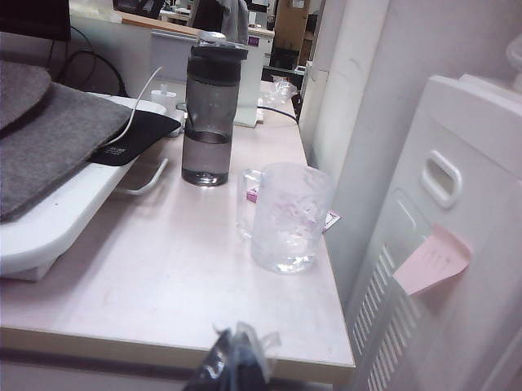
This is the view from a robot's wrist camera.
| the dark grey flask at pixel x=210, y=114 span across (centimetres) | 6.5 |
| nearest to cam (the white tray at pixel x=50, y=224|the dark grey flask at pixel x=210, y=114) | white tray |
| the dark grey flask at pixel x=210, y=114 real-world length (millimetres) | 195 |
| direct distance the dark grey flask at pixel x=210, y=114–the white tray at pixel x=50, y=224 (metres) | 0.256 |
